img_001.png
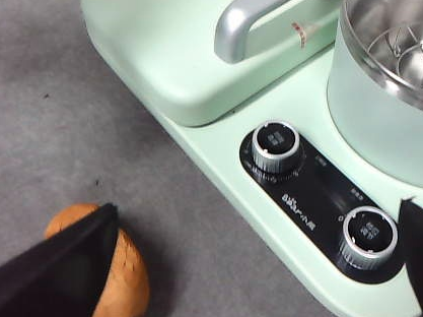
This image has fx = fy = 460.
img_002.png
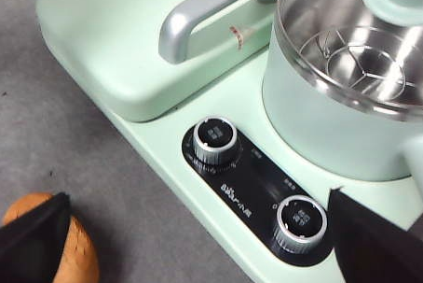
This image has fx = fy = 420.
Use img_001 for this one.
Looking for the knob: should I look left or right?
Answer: Right.
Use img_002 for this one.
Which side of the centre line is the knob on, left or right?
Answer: Right.
